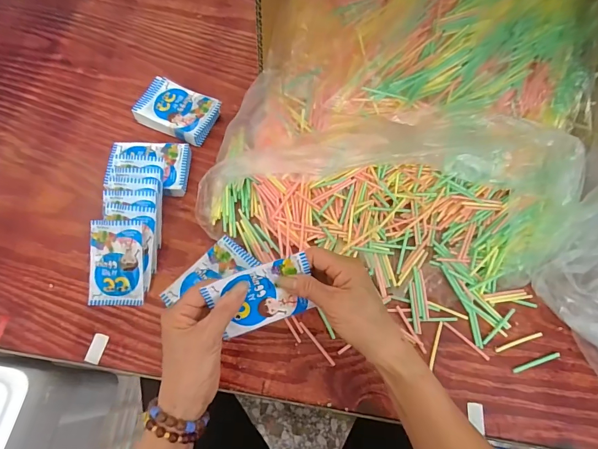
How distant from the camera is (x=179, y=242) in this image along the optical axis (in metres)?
0.47

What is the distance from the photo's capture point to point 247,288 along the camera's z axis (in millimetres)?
343

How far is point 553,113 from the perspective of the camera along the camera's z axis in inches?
17.18

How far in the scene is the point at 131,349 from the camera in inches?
16.57

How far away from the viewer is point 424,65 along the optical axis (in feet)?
1.55

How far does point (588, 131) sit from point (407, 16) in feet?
0.88

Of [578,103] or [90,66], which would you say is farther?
[90,66]

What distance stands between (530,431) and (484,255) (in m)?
0.20

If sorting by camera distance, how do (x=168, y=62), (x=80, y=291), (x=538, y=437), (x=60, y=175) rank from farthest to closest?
1. (x=168, y=62)
2. (x=60, y=175)
3. (x=80, y=291)
4. (x=538, y=437)

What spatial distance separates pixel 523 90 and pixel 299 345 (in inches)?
16.76

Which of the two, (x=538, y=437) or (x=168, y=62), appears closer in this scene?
(x=538, y=437)

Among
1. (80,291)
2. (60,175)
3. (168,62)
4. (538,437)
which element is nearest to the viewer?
(538,437)

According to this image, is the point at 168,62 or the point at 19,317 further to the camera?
the point at 168,62

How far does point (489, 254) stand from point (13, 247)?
1.987ft

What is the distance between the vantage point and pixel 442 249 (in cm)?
46.0

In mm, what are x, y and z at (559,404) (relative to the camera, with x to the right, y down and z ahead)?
(294, 202, 402)

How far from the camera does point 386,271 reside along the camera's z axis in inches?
17.87

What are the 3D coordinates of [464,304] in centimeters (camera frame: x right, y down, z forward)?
(20.2, 9.8, 43.5)

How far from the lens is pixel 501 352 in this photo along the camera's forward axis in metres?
0.42

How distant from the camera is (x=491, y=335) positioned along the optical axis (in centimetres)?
42.5

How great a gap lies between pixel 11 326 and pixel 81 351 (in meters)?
0.09

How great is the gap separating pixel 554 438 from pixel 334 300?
306 millimetres

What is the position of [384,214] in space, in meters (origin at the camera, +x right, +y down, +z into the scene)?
(0.114, -0.013, 0.478)
